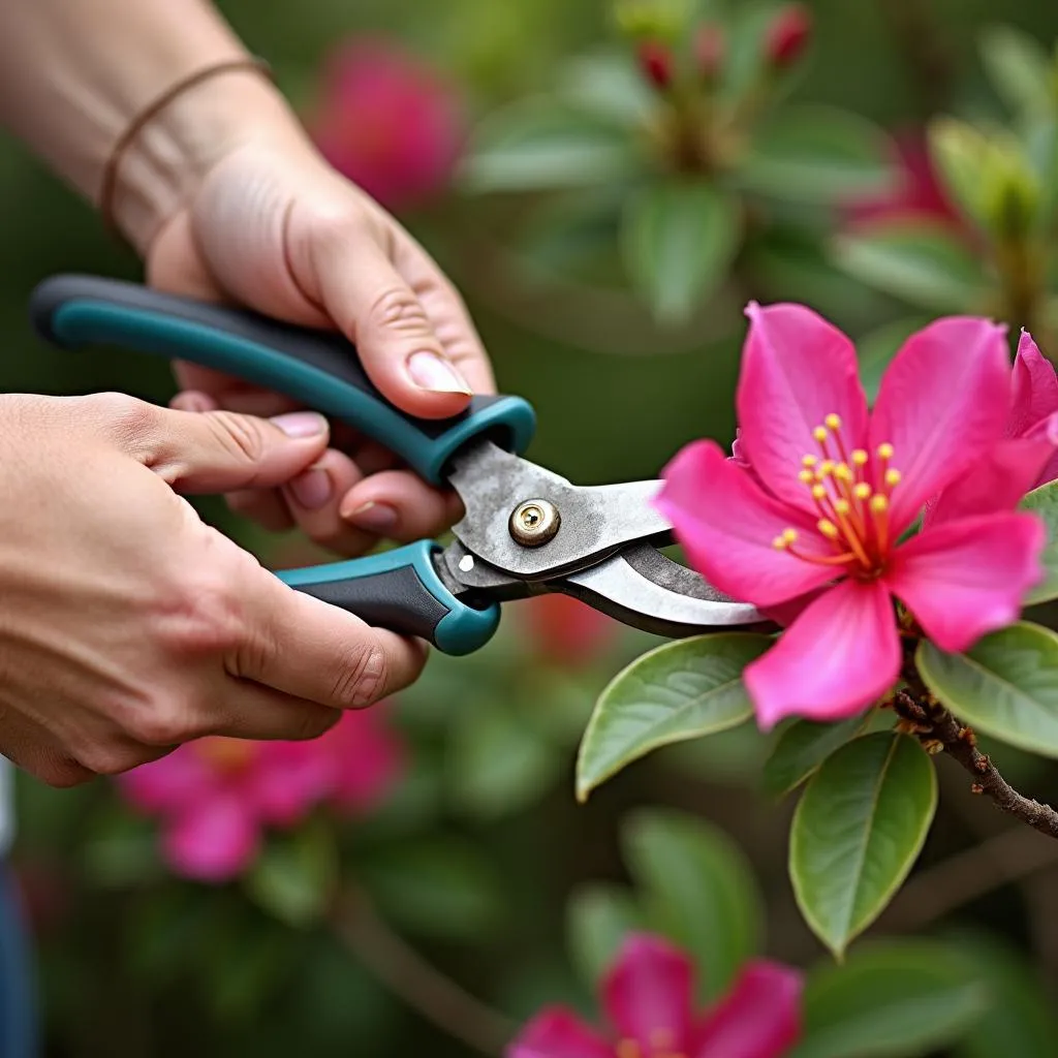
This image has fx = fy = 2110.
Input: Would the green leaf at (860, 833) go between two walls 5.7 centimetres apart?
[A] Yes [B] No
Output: [A] Yes
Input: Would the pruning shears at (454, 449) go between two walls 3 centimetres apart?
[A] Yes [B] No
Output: [B] No
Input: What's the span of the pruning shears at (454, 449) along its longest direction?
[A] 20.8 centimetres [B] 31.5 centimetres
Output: [A] 20.8 centimetres
